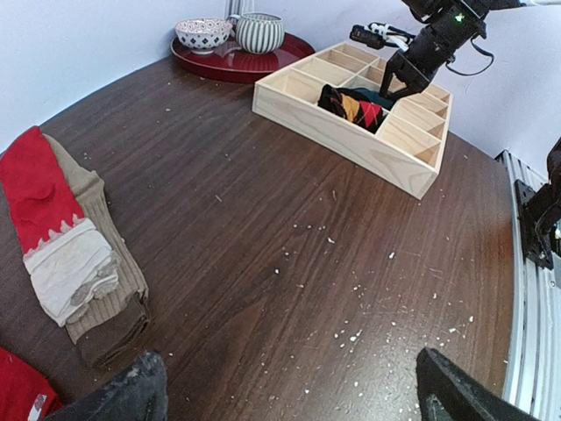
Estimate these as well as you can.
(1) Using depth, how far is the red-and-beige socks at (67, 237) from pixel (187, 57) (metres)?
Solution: 0.428
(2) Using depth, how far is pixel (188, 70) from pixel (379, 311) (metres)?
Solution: 0.483
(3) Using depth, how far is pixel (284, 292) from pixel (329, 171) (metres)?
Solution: 0.172
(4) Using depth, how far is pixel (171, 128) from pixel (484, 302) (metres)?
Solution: 0.447
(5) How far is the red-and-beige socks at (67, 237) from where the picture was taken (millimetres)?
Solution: 216
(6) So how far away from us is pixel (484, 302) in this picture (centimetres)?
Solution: 28.0
